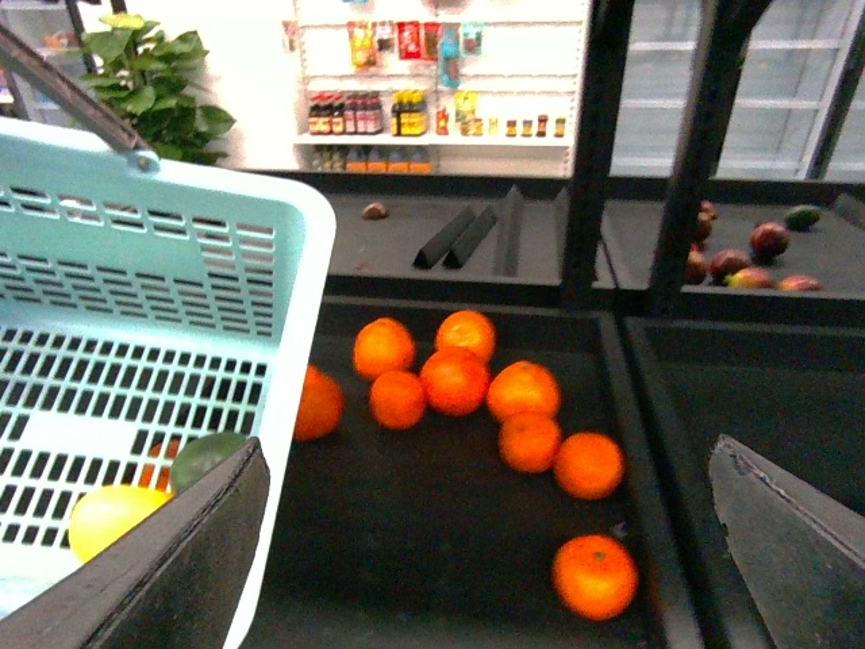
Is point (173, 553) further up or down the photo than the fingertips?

down

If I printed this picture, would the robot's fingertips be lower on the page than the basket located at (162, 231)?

yes

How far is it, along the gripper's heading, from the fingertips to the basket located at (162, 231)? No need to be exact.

12 inches

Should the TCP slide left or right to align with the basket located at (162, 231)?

left

